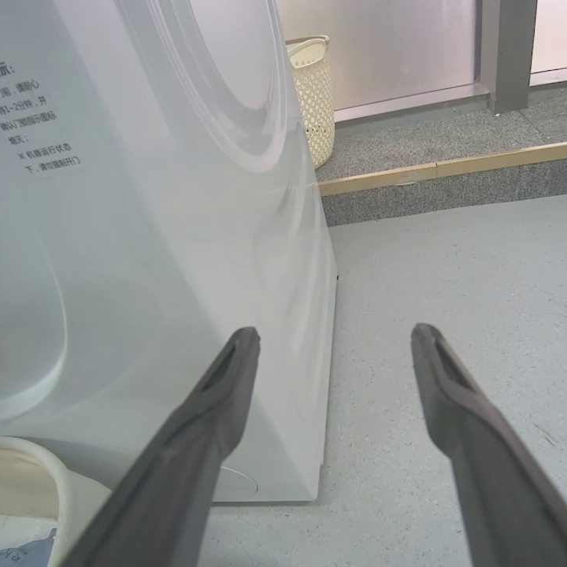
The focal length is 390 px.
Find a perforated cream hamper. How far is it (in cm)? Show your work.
Pixel: (311, 94)
Opposite edges: (306, 37), (332, 153)
Apparent size = √((332 − 306)² + (153 − 37)²) = 119 px
Real size ≈ 25.5 cm
Depth = focal length × real size / apparent size = 390 × 25.5 / 119 = 83.6 cm
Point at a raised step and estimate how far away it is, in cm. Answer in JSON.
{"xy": [541, 150], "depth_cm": 83.1}
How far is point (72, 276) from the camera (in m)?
0.23
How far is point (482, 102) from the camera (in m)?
1.08
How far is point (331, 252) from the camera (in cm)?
76.2
